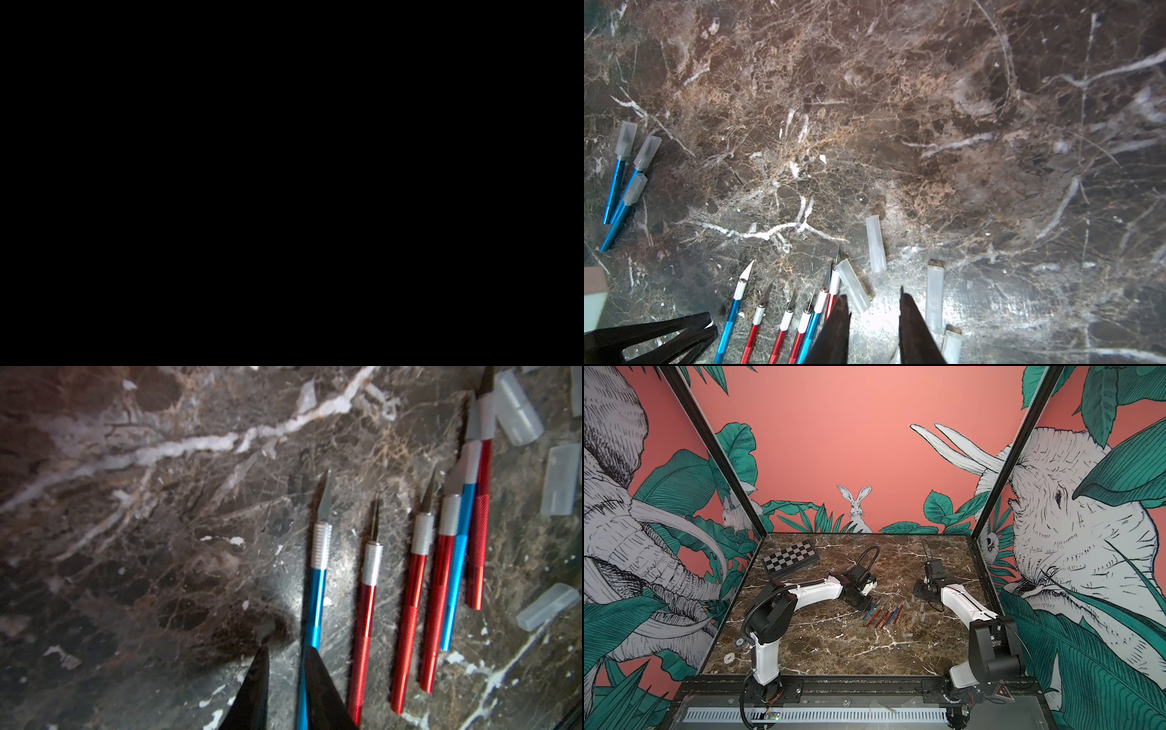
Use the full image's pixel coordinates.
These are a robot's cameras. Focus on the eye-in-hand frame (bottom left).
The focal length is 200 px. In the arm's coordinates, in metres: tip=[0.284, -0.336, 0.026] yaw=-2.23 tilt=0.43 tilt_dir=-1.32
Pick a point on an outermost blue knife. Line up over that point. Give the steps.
Outermost blue knife: at (318, 586)
Going straight down, the gripper lands at: (280, 643)
Offset right in the picture: about 0.018 m
Offset up in the picture: about 0.029 m
Picture right, in the arm's axes = (cos(yaw), sin(yaw)) = (cos(-2.23), sin(-2.23)) = (-0.612, -0.790)
Picture up, in the arm's axes = (-sin(yaw), cos(yaw)) = (0.790, -0.612)
Move = offset right * picture right + offset up * picture up = 0.018 * (-0.612, -0.790) + 0.029 * (0.790, -0.612) = (0.012, -0.032) m
New position = tip + move = (0.284, -0.336) + (0.012, -0.032) = (0.296, -0.368) m
Distance to move = sqrt(0.012^2 + (-0.032)^2) = 0.034 m
Lined up before moving (within 0.02 m)? 0.034 >= 0.02, so no
